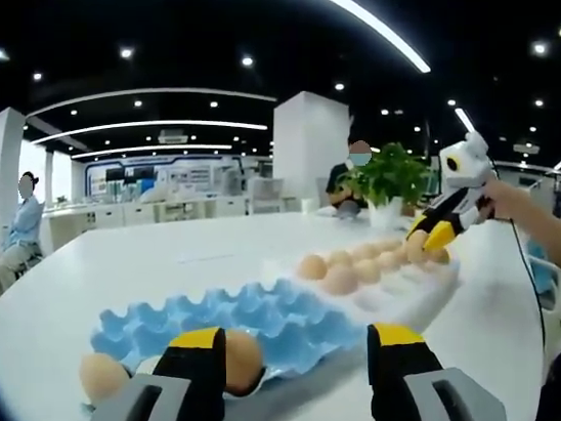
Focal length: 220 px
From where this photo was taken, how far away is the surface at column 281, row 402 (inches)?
4.5

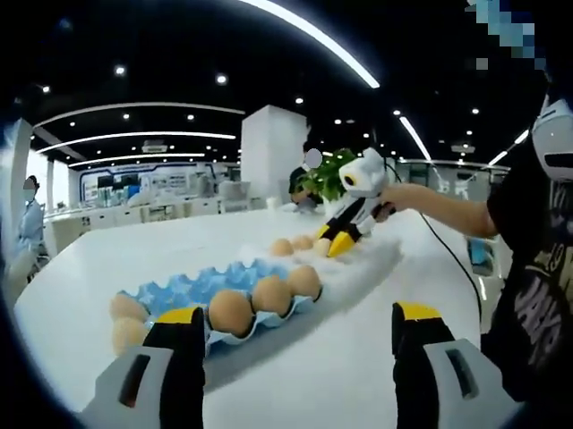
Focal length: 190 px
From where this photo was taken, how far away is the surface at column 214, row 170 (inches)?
216.5

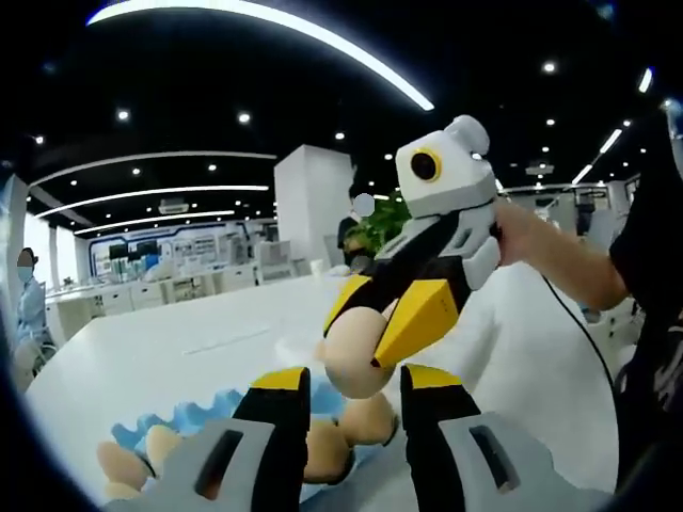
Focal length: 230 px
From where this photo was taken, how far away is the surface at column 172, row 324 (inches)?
18.5

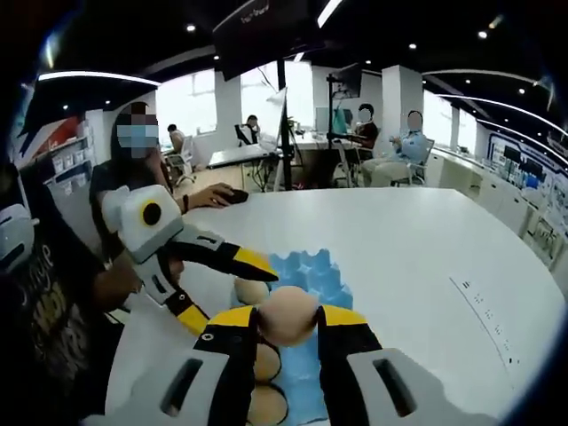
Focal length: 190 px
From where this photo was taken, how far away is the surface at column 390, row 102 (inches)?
118.8

